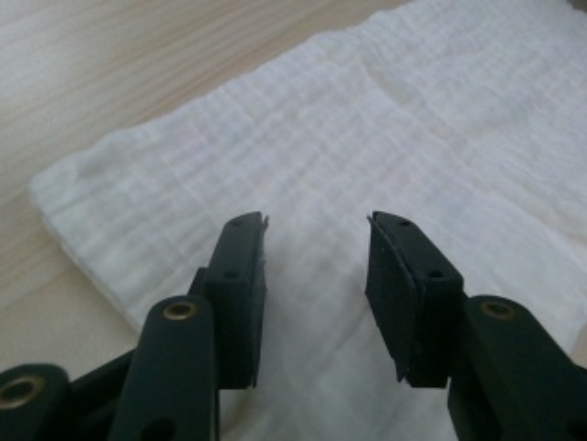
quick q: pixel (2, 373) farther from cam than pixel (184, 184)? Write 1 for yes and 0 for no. 0
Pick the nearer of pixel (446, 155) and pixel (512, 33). pixel (446, 155)
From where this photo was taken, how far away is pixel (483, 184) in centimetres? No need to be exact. approximately 16 cm
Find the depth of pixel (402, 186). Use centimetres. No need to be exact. approximately 15 cm
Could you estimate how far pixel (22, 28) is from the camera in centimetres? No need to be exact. approximately 16 cm
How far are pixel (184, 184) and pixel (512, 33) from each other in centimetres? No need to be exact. approximately 20 cm
